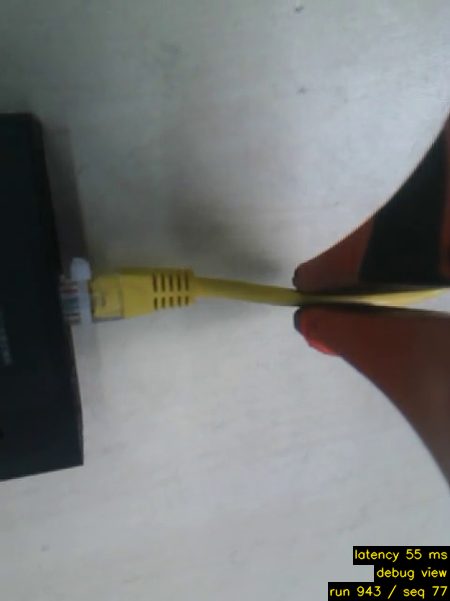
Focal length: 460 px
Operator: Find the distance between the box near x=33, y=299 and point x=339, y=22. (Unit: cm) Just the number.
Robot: 10.5
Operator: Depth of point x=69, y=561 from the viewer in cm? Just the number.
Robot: 15.9
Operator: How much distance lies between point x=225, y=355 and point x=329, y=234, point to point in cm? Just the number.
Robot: 4.9
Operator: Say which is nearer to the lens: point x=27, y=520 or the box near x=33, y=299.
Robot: box near x=33, y=299
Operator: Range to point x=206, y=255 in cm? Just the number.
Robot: 13.4
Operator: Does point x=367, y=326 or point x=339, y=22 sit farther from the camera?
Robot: point x=339, y=22
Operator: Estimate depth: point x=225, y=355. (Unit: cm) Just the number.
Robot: 14.8
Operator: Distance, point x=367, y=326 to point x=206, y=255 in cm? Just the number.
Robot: 6.3
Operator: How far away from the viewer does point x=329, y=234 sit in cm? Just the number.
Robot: 14.1
